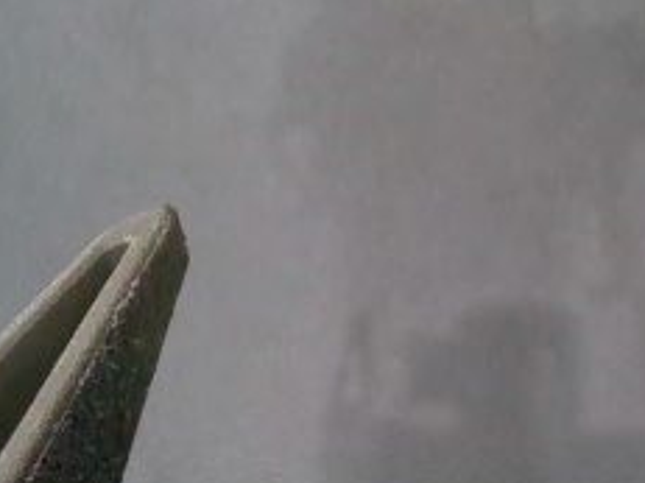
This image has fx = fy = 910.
Query: how far is the point at (x=610, y=261) from the point at (x=624, y=107) in real life
(Unit: centimeters) Leave out the unit.
Result: 5.5
Query: Compute the depth of the point at (x=96, y=154) in camera coordinates. (Unit: centimeters) Leave out the unit.
Result: 34.8
Query: Checking: how far is the point at (x=210, y=277) from my camera right now, in centimeters? Leave out the unit.
Result: 33.9
Query: What depth does the camera see the point at (x=60, y=124) at, in centimeters? Leave out the unit.
Result: 35.1
Query: Compute the depth of the point at (x=624, y=107) in camera coordinates. (Unit: centimeters) Leave out the unit.
Result: 31.3
Query: How much distance separates the camera from the point at (x=610, y=261), in centimeters? Leave out the unit.
Result: 31.1
